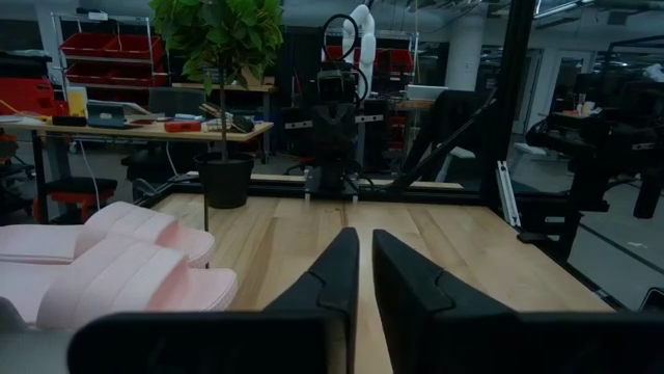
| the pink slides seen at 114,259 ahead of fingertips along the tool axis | 15.3 cm |
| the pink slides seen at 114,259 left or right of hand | Left |
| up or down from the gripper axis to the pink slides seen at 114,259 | Down |
